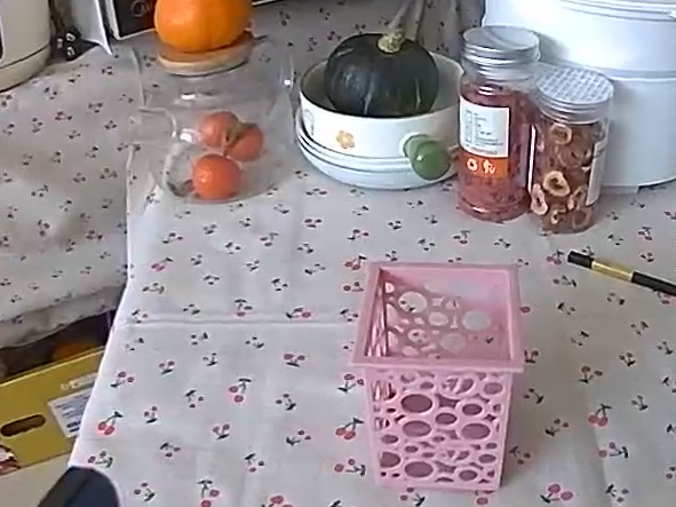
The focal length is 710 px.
Question: How long is the pink perforated utensil holder physically in centimetres? Use a full sentence.
Answer: Based on the photo, the length of the pink perforated utensil holder is estimated at 11.9 cm.

Question: How much is the width of the pink perforated utensil holder in centimetres? Use a full sentence.
Answer: The estimated width of the pink perforated utensil holder is 7.0 cm.

Question: Report the depth value at the pink perforated utensil holder. In centimetres, please. Use a full sentence.
Answer: The camera is separated from the pink perforated utensil holder by 30.9 cm.

